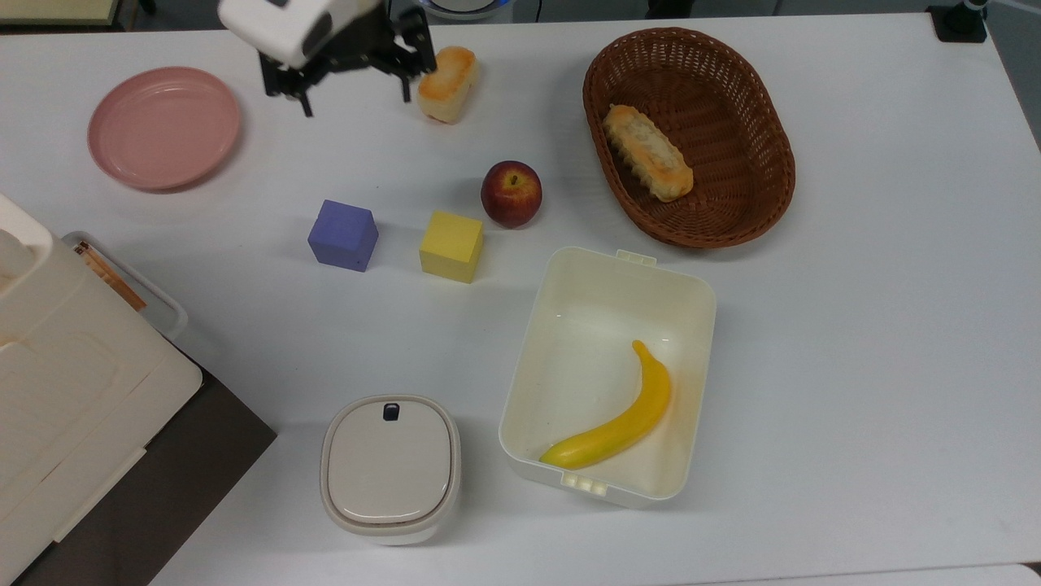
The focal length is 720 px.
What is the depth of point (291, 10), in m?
0.48
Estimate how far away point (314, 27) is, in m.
0.49
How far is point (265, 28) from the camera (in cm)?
48.3
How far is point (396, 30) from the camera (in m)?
0.61
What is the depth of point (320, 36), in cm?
50.3
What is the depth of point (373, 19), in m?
0.55
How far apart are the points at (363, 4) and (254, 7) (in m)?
0.07
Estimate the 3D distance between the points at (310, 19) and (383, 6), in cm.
9.2
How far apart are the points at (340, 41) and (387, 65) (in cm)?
7.7
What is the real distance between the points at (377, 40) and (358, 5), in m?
0.06
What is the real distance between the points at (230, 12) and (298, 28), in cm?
4.8
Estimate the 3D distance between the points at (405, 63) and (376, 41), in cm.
8.2
